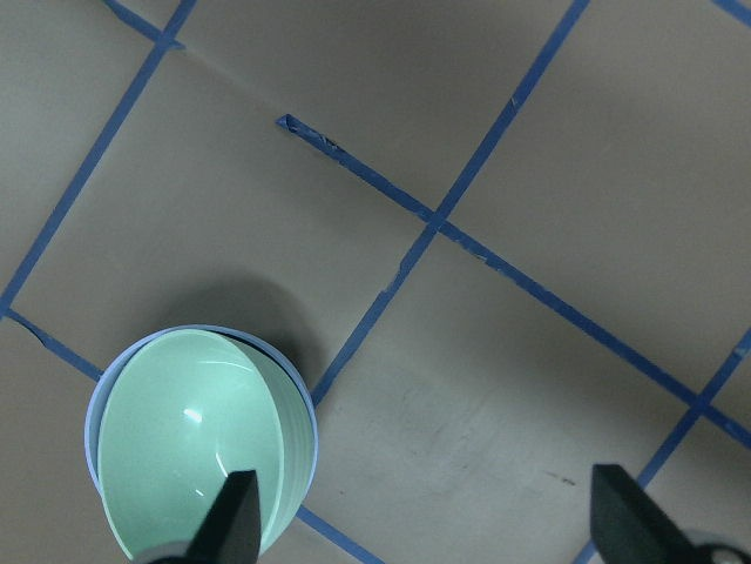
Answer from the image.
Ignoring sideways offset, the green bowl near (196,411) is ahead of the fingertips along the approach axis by 24.0 cm.
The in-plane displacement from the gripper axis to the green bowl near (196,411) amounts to 15.0 cm to the left and 6.6 cm down.
